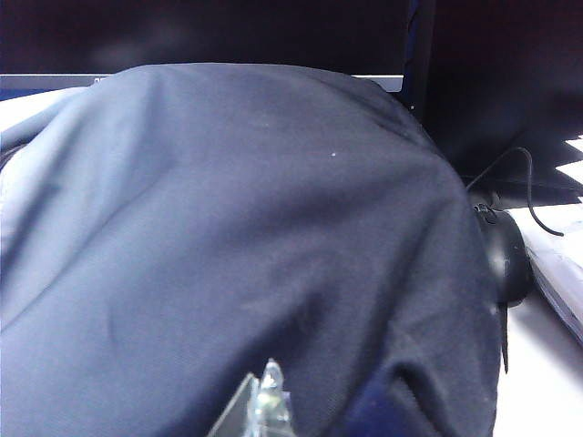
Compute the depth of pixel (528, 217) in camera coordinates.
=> Roughly 40.6 centimetres.
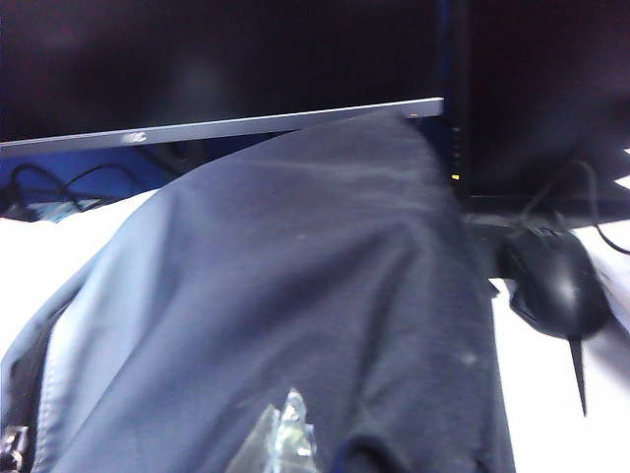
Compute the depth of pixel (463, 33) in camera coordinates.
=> Roughly 41.4 centimetres.
